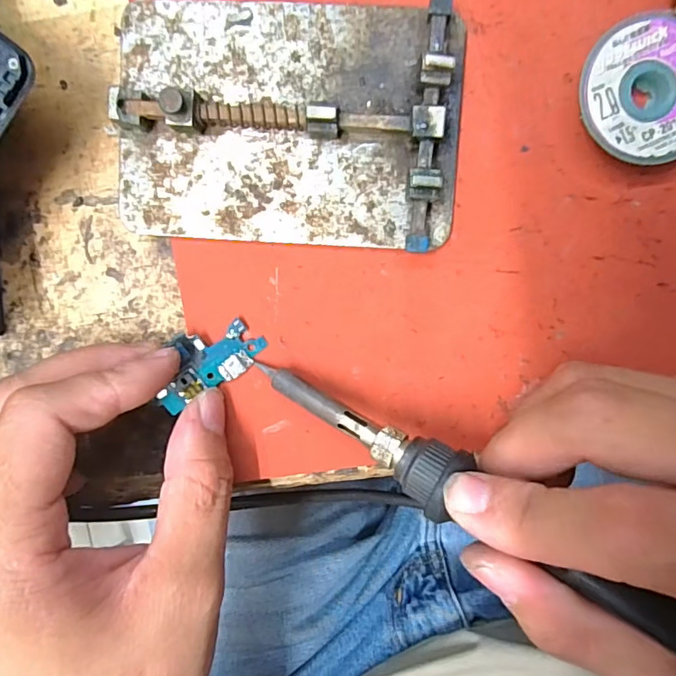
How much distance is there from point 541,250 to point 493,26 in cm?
7.7

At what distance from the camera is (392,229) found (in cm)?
17.6

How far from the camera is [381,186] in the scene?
175 mm

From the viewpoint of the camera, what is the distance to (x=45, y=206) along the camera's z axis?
192 mm

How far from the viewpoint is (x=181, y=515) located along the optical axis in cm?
16.2

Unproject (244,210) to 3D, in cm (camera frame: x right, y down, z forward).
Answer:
(-3.3, -4.5, 17.9)

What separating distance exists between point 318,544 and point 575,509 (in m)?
0.238

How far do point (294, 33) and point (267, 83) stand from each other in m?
0.018

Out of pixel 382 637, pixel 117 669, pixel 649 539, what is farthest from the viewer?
pixel 382 637

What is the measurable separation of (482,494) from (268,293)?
3.93 inches

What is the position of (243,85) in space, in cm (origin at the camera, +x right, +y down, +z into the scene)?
(-3.3, -8.7, 17.4)

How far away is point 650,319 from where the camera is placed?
0.578 ft

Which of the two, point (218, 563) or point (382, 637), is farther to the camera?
point (382, 637)

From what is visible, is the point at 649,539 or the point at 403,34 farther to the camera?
the point at 403,34

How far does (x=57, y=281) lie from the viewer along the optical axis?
19.5cm

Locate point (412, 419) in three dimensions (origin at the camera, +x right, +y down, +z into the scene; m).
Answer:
(0.027, 0.030, 0.186)

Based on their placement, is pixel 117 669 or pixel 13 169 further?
pixel 13 169

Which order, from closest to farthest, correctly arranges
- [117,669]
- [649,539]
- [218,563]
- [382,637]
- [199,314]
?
[649,539] < [117,669] < [218,563] < [199,314] < [382,637]

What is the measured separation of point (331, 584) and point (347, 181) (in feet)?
0.866

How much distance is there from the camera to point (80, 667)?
0.455ft

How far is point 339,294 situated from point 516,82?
0.312 feet

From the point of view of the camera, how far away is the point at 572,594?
136mm

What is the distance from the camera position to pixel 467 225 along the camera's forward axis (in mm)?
178
